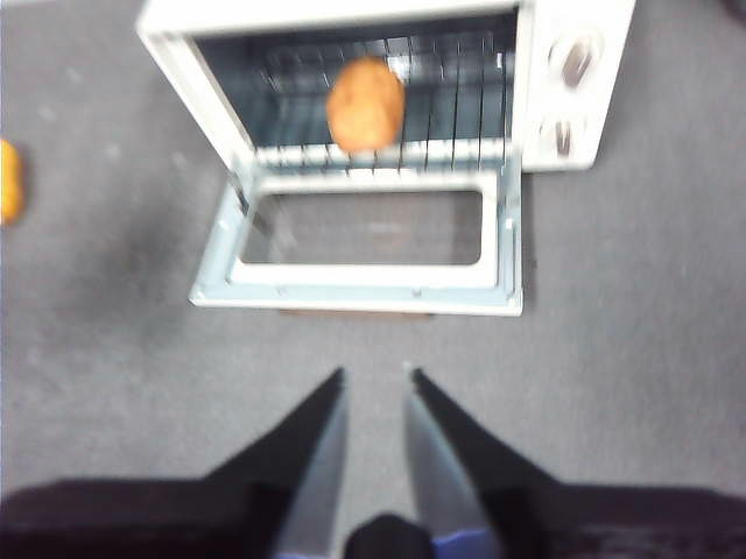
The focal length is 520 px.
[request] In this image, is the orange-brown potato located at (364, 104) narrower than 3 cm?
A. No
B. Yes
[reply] A
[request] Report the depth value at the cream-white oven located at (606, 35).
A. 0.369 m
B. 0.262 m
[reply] A
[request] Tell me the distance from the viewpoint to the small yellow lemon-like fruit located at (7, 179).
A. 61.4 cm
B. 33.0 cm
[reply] A
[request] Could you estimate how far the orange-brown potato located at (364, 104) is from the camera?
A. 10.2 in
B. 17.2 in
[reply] B
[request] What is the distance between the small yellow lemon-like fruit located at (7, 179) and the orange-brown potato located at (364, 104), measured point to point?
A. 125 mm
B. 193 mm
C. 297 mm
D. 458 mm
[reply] D
